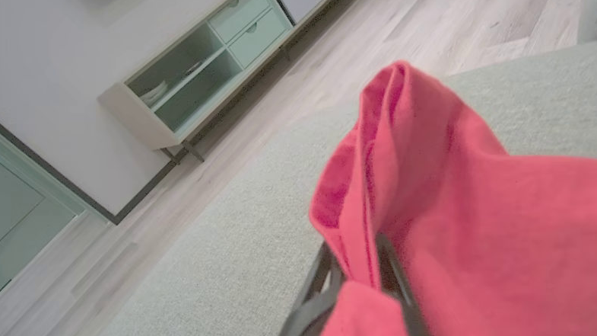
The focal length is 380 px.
If you measured straight from the point at x=10, y=324 to the point at x=585, y=203 with a ruler, what would you get?
1: 2.7 meters 2: 7.4 meters 3: 4.4 meters
1
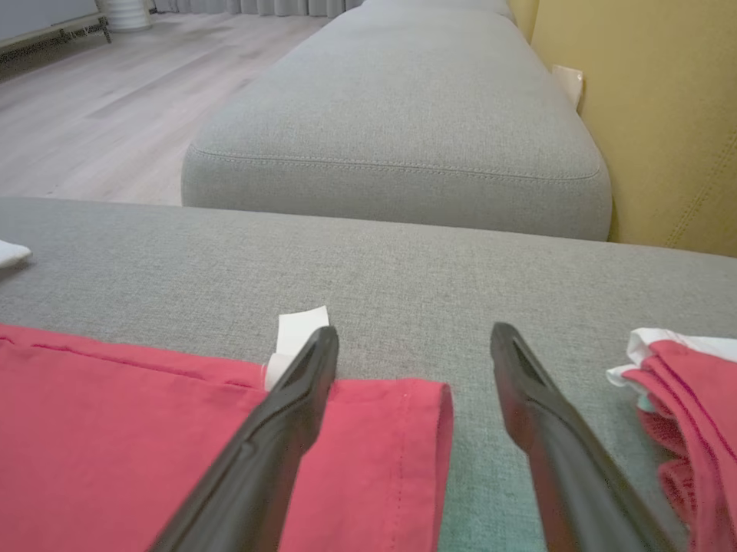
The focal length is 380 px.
If you measured straight from the red hem near x=377, y=428 to the point at x=202, y=21 with a ruler, what would you get?
1: 7.8 meters 2: 3.7 meters 3: 0.9 meters 4: 1.8 meters
2
